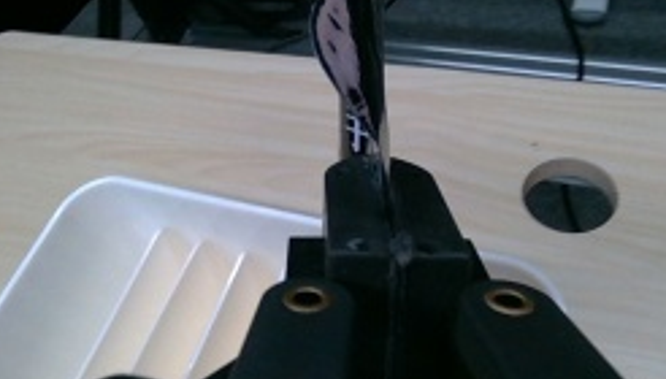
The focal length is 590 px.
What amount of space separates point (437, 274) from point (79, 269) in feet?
0.832

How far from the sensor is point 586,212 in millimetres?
344

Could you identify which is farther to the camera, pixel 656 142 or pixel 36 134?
pixel 36 134

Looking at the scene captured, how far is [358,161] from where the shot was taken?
0.114 m

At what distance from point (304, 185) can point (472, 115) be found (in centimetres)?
11.5

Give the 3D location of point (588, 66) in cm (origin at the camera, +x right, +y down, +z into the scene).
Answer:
(51.1, -24.8, 118.1)

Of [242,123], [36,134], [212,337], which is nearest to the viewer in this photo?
[212,337]

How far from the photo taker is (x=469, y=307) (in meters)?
0.072

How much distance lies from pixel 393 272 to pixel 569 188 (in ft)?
0.984

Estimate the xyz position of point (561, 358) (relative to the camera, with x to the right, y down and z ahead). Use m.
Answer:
(0.024, 0.018, 0.063)

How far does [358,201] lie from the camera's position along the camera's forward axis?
94 mm

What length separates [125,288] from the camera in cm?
30.6

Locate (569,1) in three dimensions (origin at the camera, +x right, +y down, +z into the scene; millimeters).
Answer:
(526, -419, 1303)

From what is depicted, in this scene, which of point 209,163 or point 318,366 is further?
point 209,163

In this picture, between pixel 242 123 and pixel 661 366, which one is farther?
pixel 242 123

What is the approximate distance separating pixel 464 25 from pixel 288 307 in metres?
1.372

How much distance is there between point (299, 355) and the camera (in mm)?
63

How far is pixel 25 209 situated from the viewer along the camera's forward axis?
1.375ft

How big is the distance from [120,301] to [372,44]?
223mm

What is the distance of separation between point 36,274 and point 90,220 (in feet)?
0.116

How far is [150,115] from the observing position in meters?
0.444

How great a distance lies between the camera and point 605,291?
295 millimetres

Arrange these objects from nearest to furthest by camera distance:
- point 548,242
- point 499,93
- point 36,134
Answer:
point 548,242, point 499,93, point 36,134
